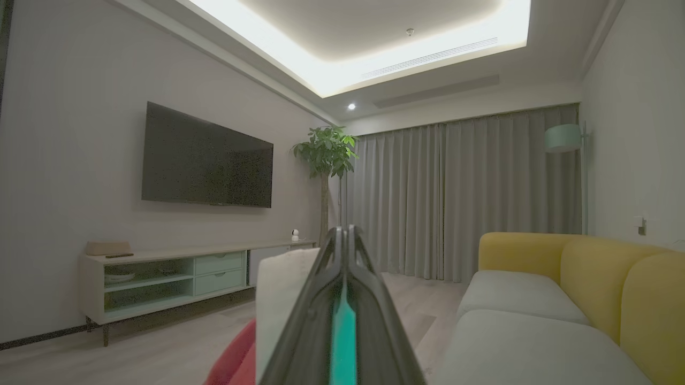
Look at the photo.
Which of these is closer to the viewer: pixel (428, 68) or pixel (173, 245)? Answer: pixel (173, 245)
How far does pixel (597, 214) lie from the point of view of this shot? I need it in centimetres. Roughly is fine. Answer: approx. 220 cm
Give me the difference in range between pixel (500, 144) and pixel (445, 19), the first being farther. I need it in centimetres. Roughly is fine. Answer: approx. 79 cm
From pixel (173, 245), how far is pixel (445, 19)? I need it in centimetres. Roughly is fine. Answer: approx. 301 cm
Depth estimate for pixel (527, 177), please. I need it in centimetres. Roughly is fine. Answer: approx. 291 cm
